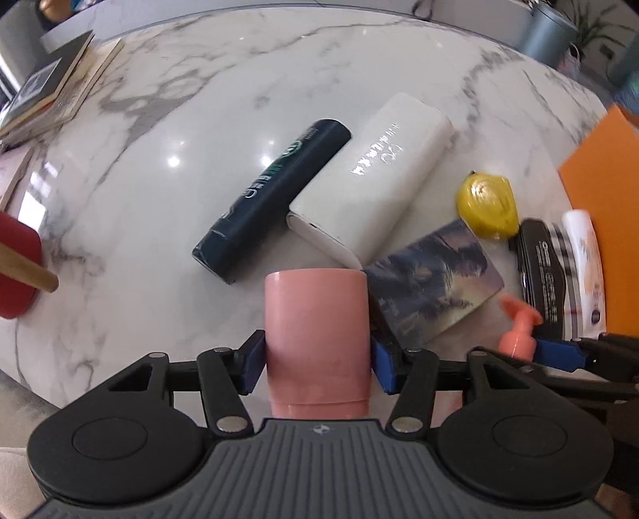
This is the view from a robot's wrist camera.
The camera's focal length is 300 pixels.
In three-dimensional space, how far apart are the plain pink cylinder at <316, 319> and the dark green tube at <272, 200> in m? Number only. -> 0.086
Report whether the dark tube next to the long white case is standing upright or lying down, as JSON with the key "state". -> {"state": "lying down"}
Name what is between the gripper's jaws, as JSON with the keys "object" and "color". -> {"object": "cylinder", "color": "pink"}
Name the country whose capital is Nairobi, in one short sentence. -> Nairobi is the capital of Kenya.
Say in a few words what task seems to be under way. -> Picking up an item from a table
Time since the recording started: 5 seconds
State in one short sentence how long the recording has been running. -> The recording has been running for 5 seconds.
